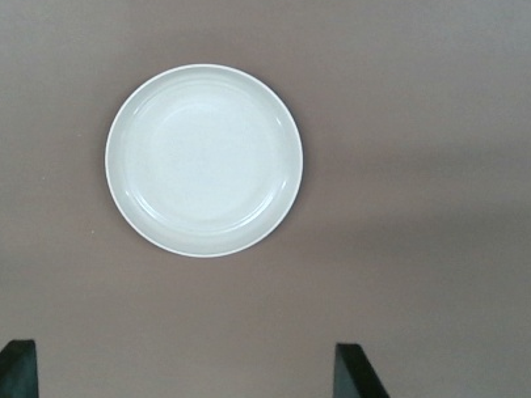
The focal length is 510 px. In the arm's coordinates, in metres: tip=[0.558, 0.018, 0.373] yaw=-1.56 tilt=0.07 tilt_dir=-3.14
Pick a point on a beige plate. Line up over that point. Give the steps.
Beige plate: pixel (203, 159)
Spot straight below the gripper: (209, 162)
Offset right in the image ≈ -0.006 m
Offset up in the image ≈ 0.003 m
Image right, in the arm's axes = (cos(yaw), sin(yaw)) = (cos(-1.56), sin(-1.56)) = (0.011, -1.000)
Image up, in the arm's axes = (-sin(yaw), cos(yaw)) = (1.000, 0.011)
Move = offset right × image right + offset up × image up = -0.006 × (0.011, -1.000) + 0.003 × (1.000, 0.011) = (0.003, 0.006) m
Target = tip + move = (0.558, 0.018) + (0.003, 0.006) = (0.561, 0.024) m
Length of the move = √(0.003² + 0.006²) = 0.007 m
Lined up to begin with (within 0.02 m)? 0.007 < 0.02, so yes
